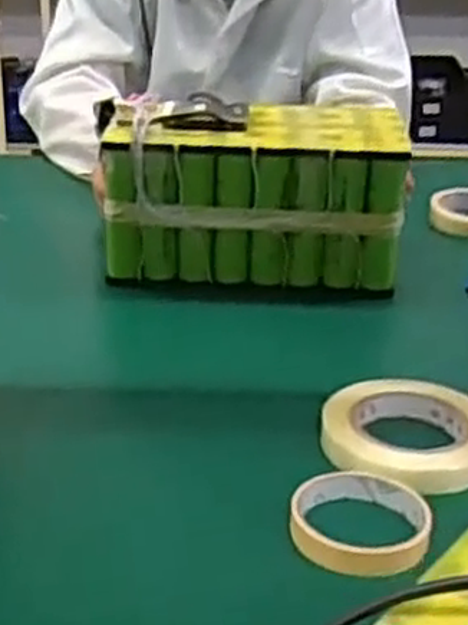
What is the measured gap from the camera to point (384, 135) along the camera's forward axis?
2.970 ft

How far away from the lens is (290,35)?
1.277 meters

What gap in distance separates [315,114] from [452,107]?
2.024 meters

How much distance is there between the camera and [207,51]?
4.194ft

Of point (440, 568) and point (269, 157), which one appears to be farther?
point (269, 157)

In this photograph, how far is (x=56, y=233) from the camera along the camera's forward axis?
1118 mm

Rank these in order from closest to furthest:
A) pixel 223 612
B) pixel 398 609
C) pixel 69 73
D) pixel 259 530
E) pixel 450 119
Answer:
pixel 398 609, pixel 223 612, pixel 259 530, pixel 69 73, pixel 450 119

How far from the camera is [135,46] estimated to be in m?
1.279

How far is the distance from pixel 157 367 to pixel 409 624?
65.3 centimetres

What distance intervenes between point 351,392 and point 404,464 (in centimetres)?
8.0

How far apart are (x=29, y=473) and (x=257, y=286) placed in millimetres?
361

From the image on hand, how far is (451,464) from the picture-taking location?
669 millimetres

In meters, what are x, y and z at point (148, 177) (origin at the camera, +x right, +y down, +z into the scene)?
(-0.076, -0.119, 0.910)

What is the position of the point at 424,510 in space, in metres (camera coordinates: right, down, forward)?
(0.118, 0.123, 0.633)

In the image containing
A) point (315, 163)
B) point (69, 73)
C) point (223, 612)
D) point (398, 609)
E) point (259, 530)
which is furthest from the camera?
point (69, 73)

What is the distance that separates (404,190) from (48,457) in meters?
0.430

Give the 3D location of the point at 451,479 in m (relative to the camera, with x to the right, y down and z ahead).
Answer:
(0.139, 0.106, 0.653)

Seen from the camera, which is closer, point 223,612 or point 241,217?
point 223,612

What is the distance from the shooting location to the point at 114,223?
0.936 m

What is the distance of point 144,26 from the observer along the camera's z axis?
127.0 cm

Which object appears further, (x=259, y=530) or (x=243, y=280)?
(x=243, y=280)

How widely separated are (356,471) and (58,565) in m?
0.205

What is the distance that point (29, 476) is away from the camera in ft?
2.207
